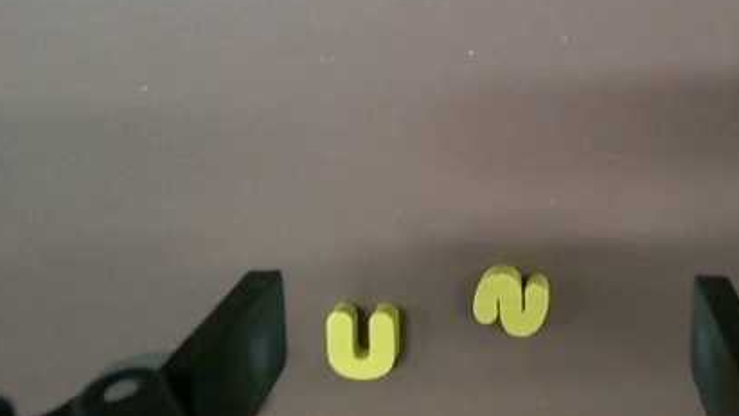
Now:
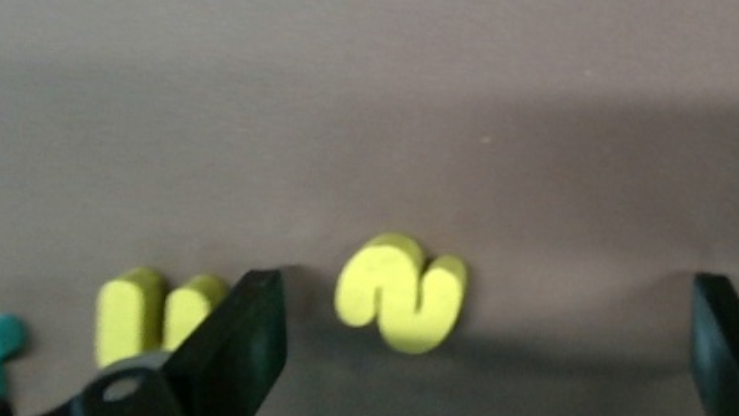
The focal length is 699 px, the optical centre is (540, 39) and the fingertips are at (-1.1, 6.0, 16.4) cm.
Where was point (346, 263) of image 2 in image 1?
[476, 286]
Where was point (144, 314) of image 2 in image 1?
[354, 333]
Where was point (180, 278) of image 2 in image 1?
[369, 306]
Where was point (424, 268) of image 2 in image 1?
[524, 284]
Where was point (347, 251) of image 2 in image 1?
[475, 277]
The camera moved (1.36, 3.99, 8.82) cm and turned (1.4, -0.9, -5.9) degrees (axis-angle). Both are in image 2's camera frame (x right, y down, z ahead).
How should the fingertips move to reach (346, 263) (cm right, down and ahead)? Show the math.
Match in image 1: (476, 286)
Lens distortion: small
Without the rotation = (476, 286) rotated by (-1.4, 0.9, 5.9) degrees = (460, 298)
Disparity in x = 460 - 346 = 114 px
Pixels from centre = 460 - 540 = -80 px
Depth = (focal length × move right - pixels from centre × move ahead) / disparity = (699 × 1.36 - (-80) × 8.82) / 114 = (950.64 - (-705.6)) / 114 = 1656.24 / 114 = 14.5 cm
Right of the camera = (x - centre x) × depth / focal length = (346 - 540) × 14.5 / 699 = -4.0 cm
Down from the camera = (y - centre y) × depth / focal length = (263 - 39) × 14.5 / 699 = 4.6 cm
Offset = (right, down, depth) - fingertips = (-4.0, 4.6, 14.5) - (-1.1, 6.0, 16.4) = (-2.9, -1.4, -1.9) cm
Between the fingers? maybe
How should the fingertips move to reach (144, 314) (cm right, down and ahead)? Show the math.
Match in image 1: (354, 333)
Lens distortion: small
Without the rotation = (354, 333) rotated by (-1.4, 0.9, 5.9) degrees = (334, 332)
Disparity in x = 334 - 144 = 190 px
Pixels from centre = 334 - 540 = -206 px
Depth = (focal length × move right - pixels from centre × move ahead) / disparity = (699 × 1.36 - (-206) × 8.82) / 190 = (950.64 - (-1816.92)) / 190 = 2767.56 / 190 = 14.6 cm
Right of the camera = (x - centre x) × depth / focal length = (144 - 540) × 14.6 / 699 = -8.3 cm
Down from the camera = (y - centre y) × depth / focal length = (314 - 39) × 14.6 / 699 = 5.7 cm
Offset = (right, down, depth) - fingertips = (-8.3, 5.7, 14.6) - (-1.1, 6.0, 16.4) = (-7.2, -0.3, -1.8) cm
Between the fingers? no
